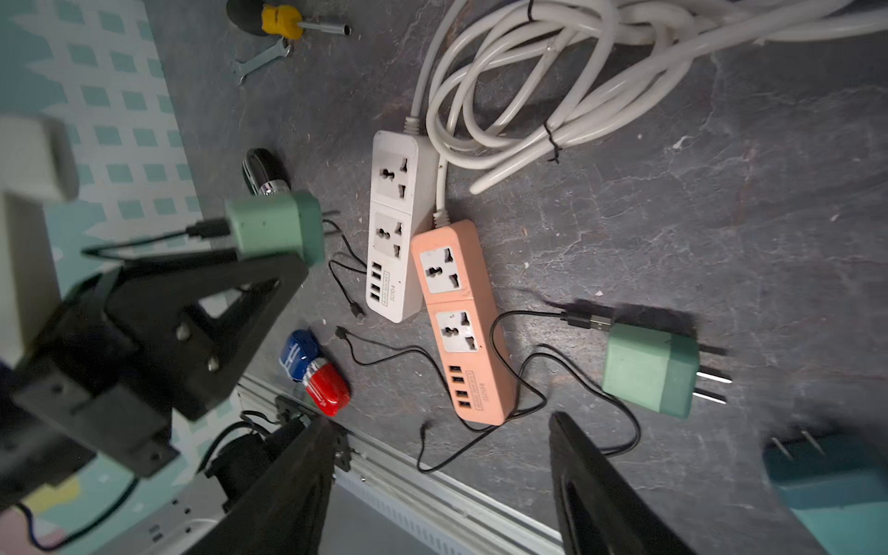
Prompt: How far is the white power strip @ (405, 155) from the end effector fingertips? Reply in plain English.
Response: Straight-line range from the fingertips to the white power strip @ (405, 155): 20.6 centimeters.

Prompt: Could you estimate how far the orange plastic power strip @ (445, 249) is from the fingertips of the gripper? Answer in a sentence.
Response: Measured at the fingertips, my distance to the orange plastic power strip @ (445, 249) is 16.5 centimeters.

